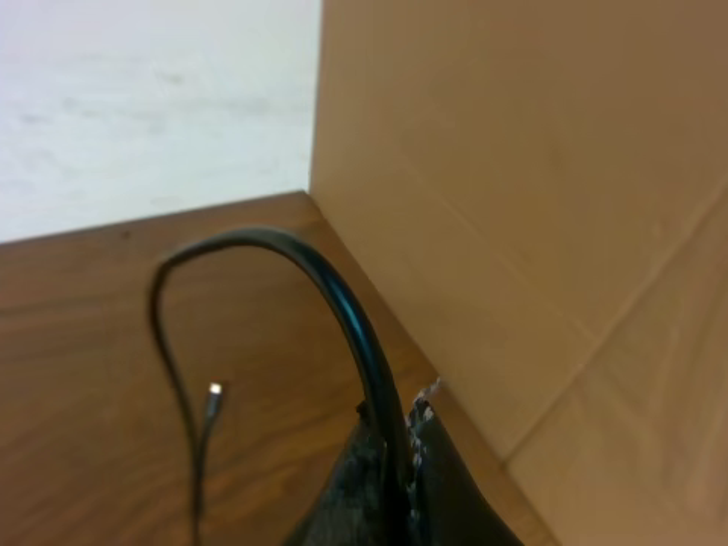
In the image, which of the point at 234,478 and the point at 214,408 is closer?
the point at 234,478

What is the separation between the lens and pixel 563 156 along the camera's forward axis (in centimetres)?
29.7

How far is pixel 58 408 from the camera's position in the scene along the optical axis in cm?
40.2

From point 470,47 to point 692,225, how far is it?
0.189 meters

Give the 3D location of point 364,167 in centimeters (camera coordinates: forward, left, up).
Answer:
(51.2, -0.2, 10.9)

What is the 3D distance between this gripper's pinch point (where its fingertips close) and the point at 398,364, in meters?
0.397

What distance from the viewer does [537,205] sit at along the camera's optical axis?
1.066 ft

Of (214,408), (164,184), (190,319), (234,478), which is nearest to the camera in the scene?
(234,478)

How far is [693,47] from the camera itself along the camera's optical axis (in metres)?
0.219

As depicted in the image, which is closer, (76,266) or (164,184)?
(76,266)

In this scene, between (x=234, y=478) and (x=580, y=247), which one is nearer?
(x=580, y=247)

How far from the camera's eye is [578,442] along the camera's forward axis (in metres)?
0.347

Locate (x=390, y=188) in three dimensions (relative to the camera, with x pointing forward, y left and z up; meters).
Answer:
(0.478, -0.027, 0.082)

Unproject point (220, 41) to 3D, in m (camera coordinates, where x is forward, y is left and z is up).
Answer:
(0.477, 0.137, 0.222)

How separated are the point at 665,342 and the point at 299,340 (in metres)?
0.321

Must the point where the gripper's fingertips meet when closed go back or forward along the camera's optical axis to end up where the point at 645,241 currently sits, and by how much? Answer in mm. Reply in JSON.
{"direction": "forward", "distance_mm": 170}

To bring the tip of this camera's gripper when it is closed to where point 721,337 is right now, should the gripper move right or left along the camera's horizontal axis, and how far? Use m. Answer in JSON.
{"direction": "right", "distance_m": 0.179}

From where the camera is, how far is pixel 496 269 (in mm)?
377

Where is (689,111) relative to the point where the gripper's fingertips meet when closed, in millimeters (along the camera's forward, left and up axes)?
(133, -152, 112)

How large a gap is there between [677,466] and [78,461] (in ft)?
1.352

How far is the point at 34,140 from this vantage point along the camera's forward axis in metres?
0.456

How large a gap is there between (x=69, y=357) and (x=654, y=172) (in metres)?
0.465

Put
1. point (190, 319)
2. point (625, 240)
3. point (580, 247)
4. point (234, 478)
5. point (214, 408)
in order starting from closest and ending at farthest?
point (625, 240) < point (580, 247) < point (234, 478) < point (214, 408) < point (190, 319)

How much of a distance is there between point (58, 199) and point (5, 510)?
11.41 inches

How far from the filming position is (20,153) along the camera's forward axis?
0.458 metres

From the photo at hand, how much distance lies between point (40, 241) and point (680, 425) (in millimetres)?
584

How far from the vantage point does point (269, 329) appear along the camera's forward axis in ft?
1.612
